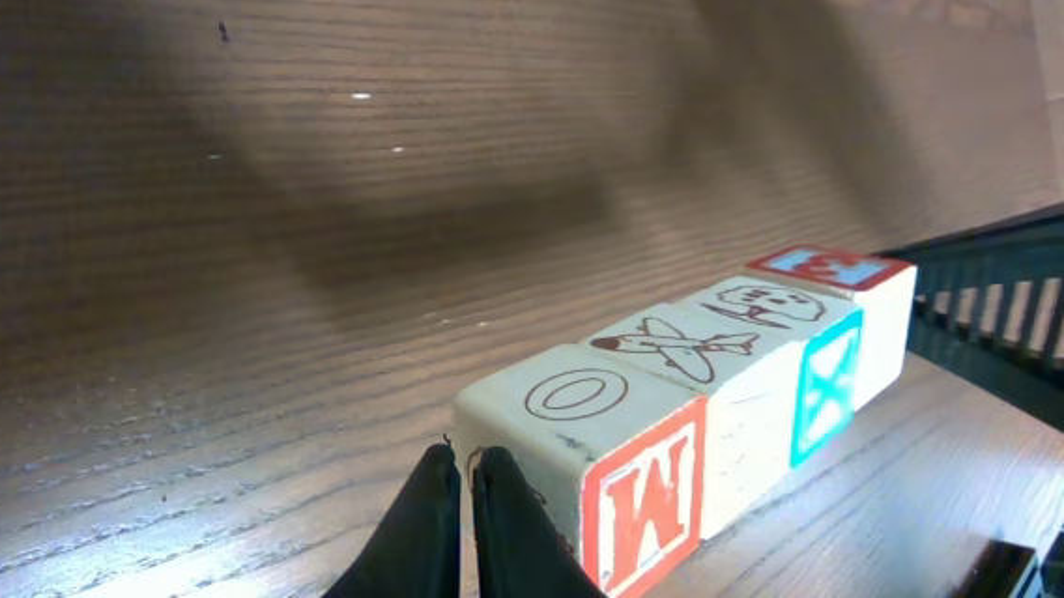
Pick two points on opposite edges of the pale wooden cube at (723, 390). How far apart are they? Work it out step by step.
True span: about 4.0 cm
Opposite edges: (674, 307), (777, 480)
Apparent span = sqrt((777 - 674)^2 + (480 - 307)^2) = 201 px
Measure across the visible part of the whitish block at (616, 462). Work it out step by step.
True span: about 4.3 cm
Opposite edges: (506, 370), (698, 531)
Apparent span = sqrt((698 - 506)^2 + (531 - 370)^2) = 251 px
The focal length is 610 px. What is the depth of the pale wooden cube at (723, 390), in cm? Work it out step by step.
Depth = focal length * true span / apparent span = 610 * 4.0 / 201 = 12.1 cm
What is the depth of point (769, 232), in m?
0.293
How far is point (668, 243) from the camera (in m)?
0.247
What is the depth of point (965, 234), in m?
0.151
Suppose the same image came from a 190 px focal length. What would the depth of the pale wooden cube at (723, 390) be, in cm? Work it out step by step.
Depth = focal length * true span / apparent span = 190 * 4.0 / 201 = 3.8 cm
